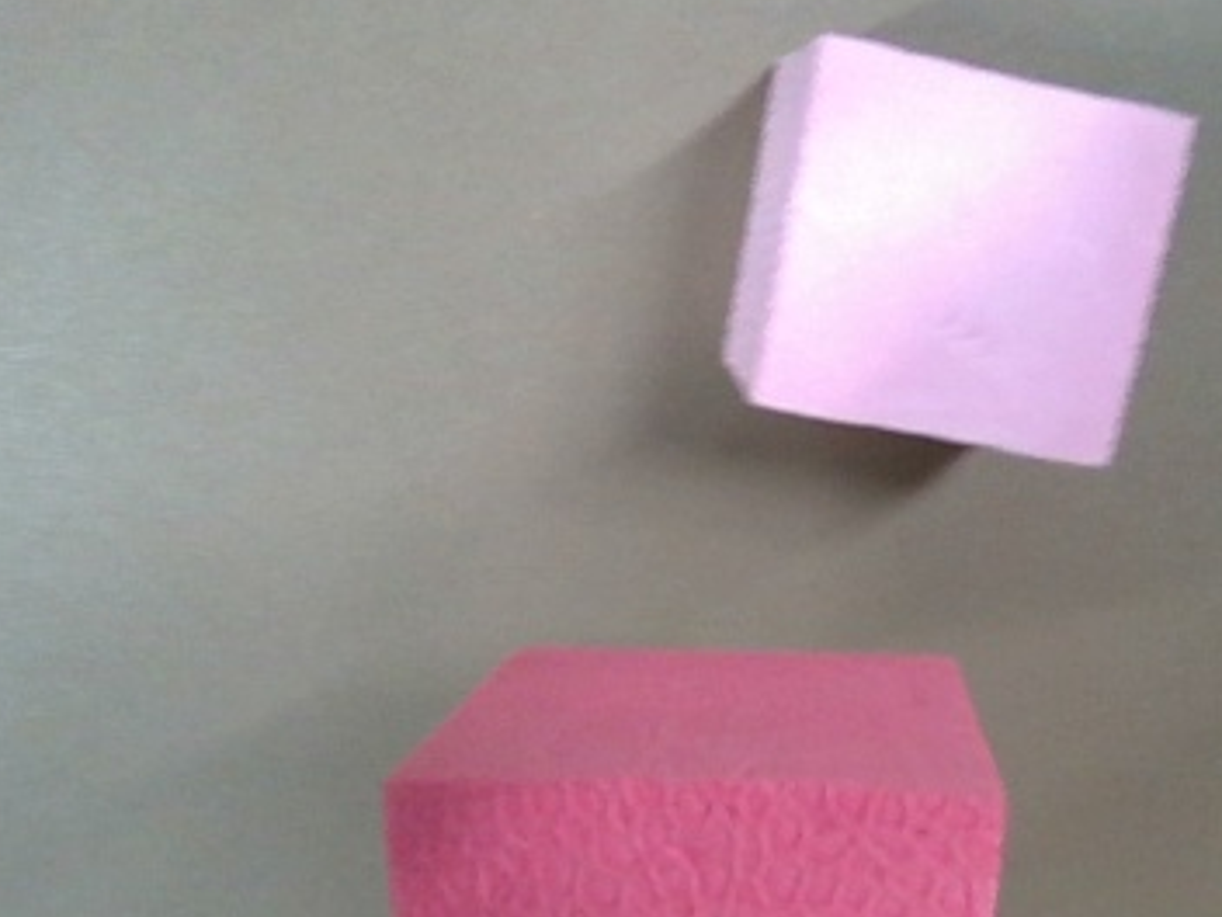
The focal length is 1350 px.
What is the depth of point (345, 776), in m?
0.292
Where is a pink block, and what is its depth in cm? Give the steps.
Location: (959, 227)
Edges: (917, 433), (989, 76)
Apparent size = √((989 - 917)² + (433 - 76)²) = 364 px
Actual size ≈ 5.8 cm
Depth = focal length · actual size / apparent size = 1350 · 5.8 / 364 = 21.5 cm
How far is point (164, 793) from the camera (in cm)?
28.7
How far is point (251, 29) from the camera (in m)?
0.249
